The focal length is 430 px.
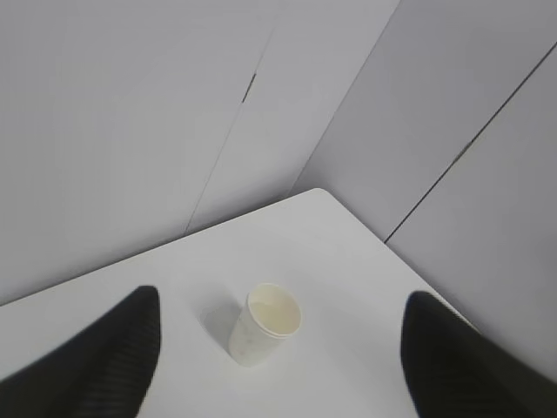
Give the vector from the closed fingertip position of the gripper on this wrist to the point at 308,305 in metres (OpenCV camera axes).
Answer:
(0.045, 0.145, 0.563)

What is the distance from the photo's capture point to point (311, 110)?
2.623ft

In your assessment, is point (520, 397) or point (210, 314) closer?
point (520, 397)

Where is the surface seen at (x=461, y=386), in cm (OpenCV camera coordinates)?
(3.7, 3.9, 8.7)

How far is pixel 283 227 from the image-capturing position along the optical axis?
0.821m

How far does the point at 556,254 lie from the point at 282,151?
1.672 ft

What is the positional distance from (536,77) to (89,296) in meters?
0.734

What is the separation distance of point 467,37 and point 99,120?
618 millimetres

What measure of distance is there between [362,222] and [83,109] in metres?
0.690

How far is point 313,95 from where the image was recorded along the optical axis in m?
0.764

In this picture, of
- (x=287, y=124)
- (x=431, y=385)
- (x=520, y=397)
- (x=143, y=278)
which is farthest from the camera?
(x=287, y=124)

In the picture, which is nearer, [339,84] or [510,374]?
[510,374]

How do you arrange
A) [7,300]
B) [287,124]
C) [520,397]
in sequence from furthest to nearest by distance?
[287,124], [7,300], [520,397]

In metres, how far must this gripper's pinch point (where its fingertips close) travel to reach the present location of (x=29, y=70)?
0.311

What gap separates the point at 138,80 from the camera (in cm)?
41.8

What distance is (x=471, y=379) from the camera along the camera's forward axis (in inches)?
3.30

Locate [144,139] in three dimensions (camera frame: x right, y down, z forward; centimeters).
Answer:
(-15.2, -6.2, 48.3)

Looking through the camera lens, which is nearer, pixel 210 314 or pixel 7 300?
pixel 7 300

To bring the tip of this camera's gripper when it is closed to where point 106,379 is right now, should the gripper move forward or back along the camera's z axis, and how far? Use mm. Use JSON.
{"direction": "back", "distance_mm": 35}

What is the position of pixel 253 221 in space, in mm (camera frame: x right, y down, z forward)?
(-47, 50, 796)

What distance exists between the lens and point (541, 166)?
71.7 cm

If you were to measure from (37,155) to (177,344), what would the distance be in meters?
0.279

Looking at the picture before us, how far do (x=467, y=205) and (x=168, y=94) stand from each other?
0.598 meters

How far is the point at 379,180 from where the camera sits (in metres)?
0.907

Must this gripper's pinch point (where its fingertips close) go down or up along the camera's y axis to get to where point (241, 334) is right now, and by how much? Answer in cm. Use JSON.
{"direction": "down", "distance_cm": 14.0}

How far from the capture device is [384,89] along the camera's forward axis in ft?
2.781

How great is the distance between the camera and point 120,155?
1.545ft
